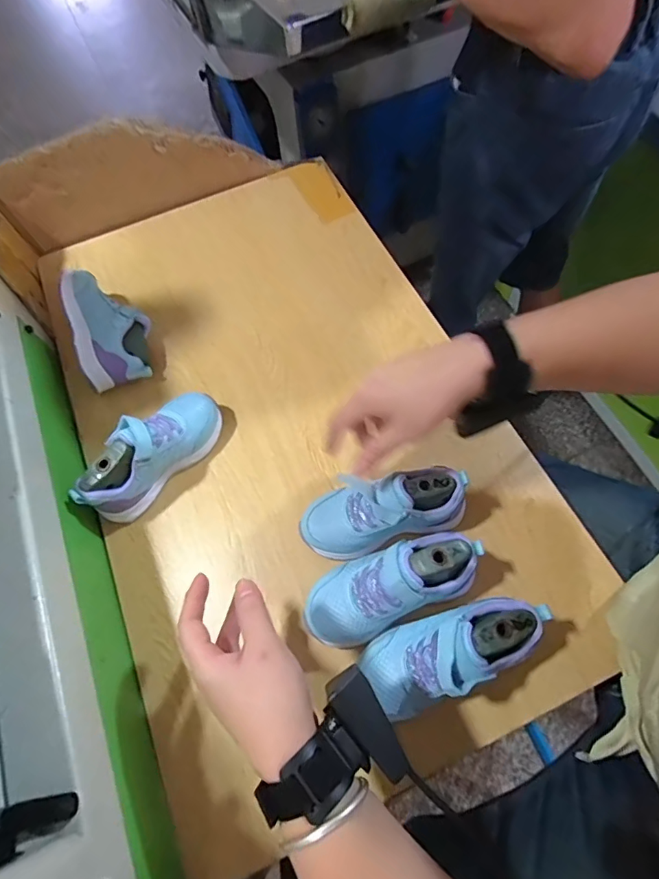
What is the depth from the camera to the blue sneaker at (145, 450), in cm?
52.3
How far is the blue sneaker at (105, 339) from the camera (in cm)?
60.0
